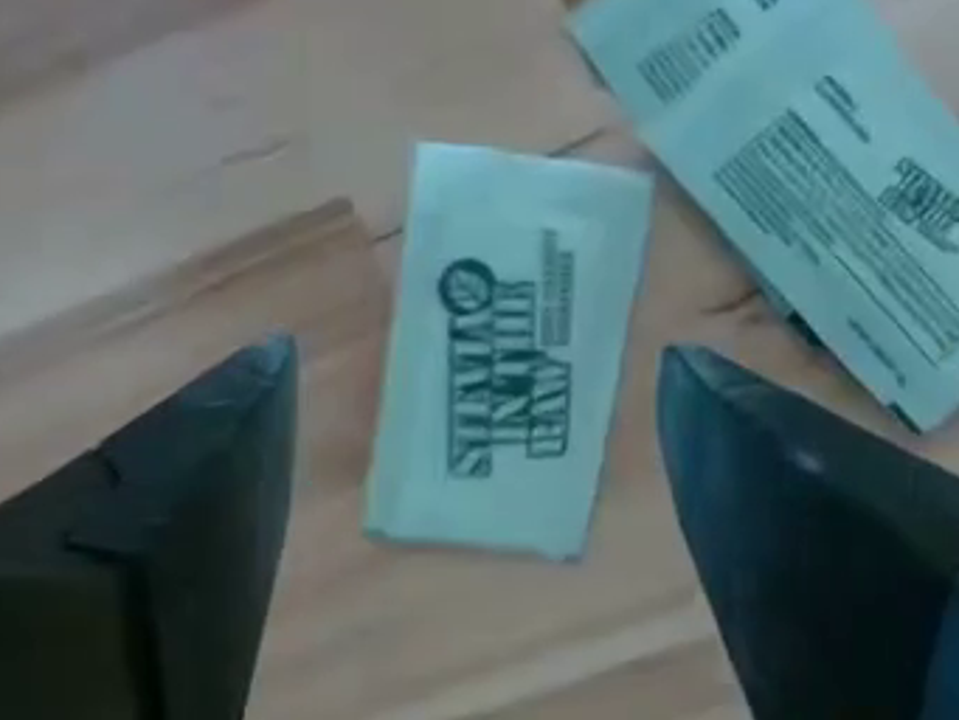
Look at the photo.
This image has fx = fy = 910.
the pale sachet at (524, 237) length estimate (inches): 2.4
the pale sachet at (524, 237) - width (inches): 1.4
the pale sachet at (524, 237) depth (inches): 5.3
